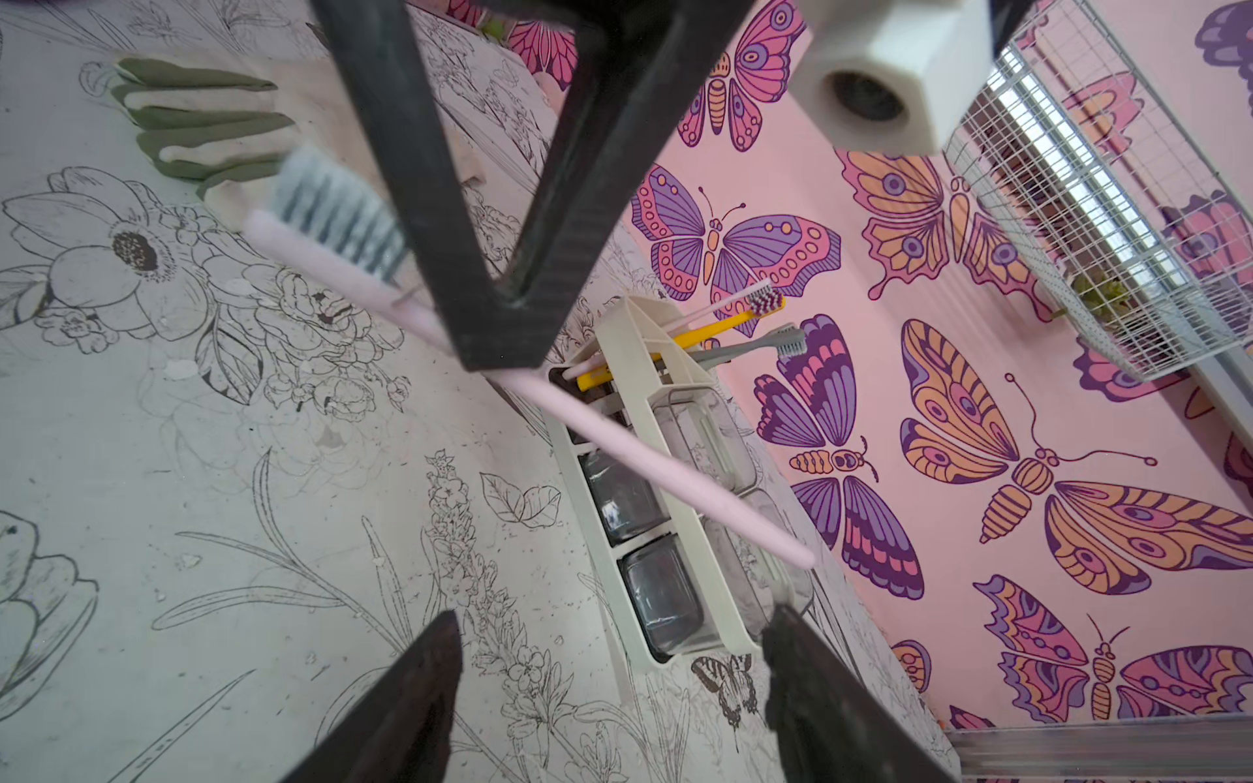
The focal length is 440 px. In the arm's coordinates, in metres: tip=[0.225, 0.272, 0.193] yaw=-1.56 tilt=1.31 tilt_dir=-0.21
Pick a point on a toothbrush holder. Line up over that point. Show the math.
Toothbrush holder: at (637, 353)
Spot straight below the gripper: (357, 735)
Gap right in the picture ≈ 0.071 m
Gap up in the picture ≈ 0.190 m
Picture right, in the arm's axes = (cos(yaw), sin(yaw)) = (cos(-1.56), sin(-1.56)) = (0.011, -1.000)
Picture up, in the arm's axes = (-sin(yaw), cos(yaw)) = (1.000, 0.011)
Move = gap right × picture right + gap up × picture up = 0.071 × (0.011, -1.000) + 0.190 × (1.000, 0.011) = (0.191, -0.069) m
New position = tip + move = (0.225, 0.272) + (0.191, -0.069) = (0.416, 0.203) m
Distance to move = √(0.191² + (-0.069)²) = 0.203 m
Lined up to begin with (within 0.02 m)? 0.203 ≥ 0.02, so no
